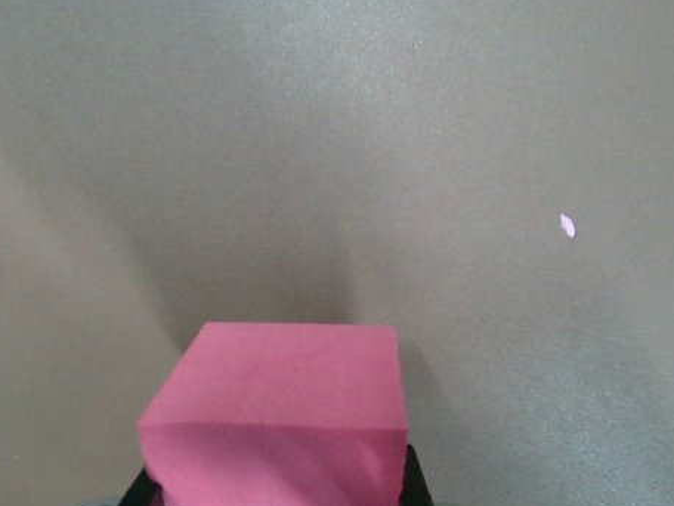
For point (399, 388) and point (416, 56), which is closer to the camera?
point (399, 388)

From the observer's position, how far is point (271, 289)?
223mm

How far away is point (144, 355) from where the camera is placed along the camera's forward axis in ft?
0.767

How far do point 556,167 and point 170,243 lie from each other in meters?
0.147

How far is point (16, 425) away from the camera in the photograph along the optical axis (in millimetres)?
247

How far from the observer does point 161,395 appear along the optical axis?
13.6 cm

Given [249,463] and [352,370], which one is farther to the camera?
[352,370]

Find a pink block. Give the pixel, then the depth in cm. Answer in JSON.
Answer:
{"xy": [280, 480], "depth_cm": 12.4}

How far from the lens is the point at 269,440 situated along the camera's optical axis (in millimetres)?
123

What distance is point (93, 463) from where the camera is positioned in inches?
9.62

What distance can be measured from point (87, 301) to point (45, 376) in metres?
0.041

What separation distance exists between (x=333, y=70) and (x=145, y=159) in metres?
0.080

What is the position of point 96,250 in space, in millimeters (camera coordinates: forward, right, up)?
(230, -97, 1)

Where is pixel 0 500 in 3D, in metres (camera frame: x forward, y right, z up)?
(0.253, -0.154, -0.114)

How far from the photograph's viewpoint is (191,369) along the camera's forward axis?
150mm

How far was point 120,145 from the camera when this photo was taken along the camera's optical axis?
0.222 meters

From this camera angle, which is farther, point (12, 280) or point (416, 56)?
point (12, 280)

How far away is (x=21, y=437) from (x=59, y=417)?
22 millimetres
